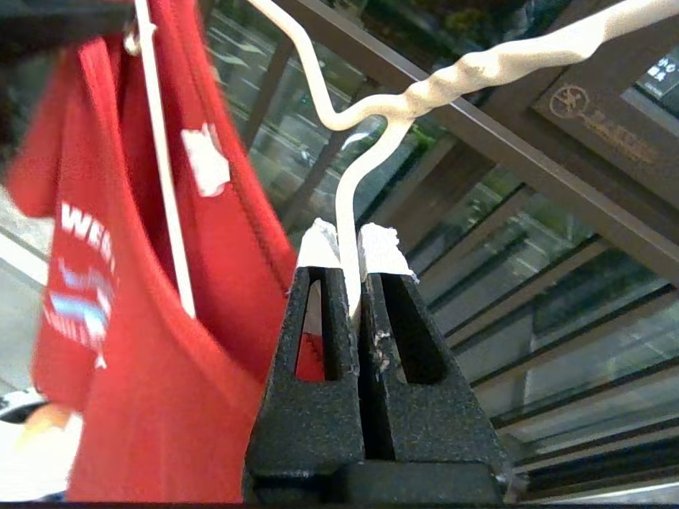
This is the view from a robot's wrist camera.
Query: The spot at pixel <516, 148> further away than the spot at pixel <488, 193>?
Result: No
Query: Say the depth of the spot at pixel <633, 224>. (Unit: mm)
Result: Roughly 600 millimetres
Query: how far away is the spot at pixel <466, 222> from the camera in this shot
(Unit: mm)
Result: Roughly 739 millimetres
